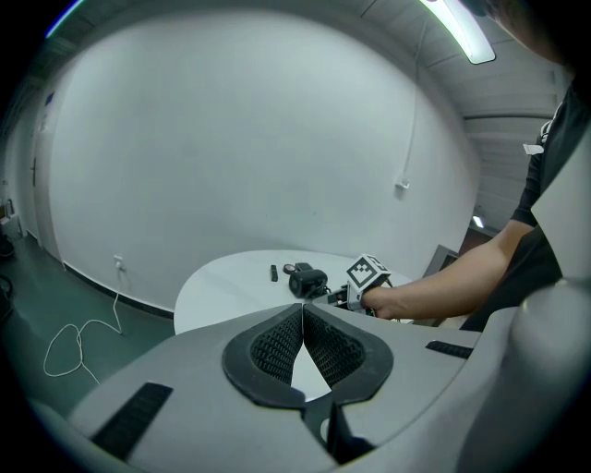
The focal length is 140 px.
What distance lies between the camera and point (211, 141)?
19.39 inches

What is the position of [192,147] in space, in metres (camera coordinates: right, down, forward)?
(-0.472, -0.401, 0.477)

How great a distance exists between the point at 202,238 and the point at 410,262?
1.63 meters

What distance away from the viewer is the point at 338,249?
0.85m

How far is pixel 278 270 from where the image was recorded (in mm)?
535

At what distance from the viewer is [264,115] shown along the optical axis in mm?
507

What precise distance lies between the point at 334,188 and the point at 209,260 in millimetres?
779

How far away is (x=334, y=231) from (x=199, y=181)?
0.74 metres

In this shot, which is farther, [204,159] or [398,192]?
[398,192]

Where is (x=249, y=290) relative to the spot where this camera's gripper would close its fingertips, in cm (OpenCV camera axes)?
(-15.0, 10.9, 27.9)

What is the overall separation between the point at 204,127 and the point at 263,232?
57.6cm

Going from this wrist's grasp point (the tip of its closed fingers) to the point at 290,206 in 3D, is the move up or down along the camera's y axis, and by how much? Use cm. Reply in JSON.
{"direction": "up", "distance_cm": 20.3}

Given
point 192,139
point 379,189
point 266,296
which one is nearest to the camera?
point 266,296

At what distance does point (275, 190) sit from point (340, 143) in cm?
41.5

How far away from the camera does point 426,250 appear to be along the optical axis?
1.10 m

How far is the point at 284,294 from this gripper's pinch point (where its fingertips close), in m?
0.34

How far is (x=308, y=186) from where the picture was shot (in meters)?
0.67

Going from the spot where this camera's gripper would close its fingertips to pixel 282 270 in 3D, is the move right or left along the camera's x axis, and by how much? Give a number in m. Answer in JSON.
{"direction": "left", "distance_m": 0.069}

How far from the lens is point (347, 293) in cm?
28.8

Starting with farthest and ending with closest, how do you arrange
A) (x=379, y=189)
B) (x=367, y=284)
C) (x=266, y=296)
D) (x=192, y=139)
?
(x=379, y=189)
(x=192, y=139)
(x=266, y=296)
(x=367, y=284)

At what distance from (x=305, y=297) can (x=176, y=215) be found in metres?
0.70

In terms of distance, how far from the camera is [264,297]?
379 millimetres

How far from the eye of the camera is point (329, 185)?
0.69 metres

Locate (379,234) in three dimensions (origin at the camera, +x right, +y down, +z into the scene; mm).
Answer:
(559, -14, 877)

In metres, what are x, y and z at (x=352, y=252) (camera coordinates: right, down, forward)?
(0.361, 0.109, 0.880)

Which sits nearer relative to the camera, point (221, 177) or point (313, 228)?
point (221, 177)

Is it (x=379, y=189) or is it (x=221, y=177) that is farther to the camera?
(x=379, y=189)
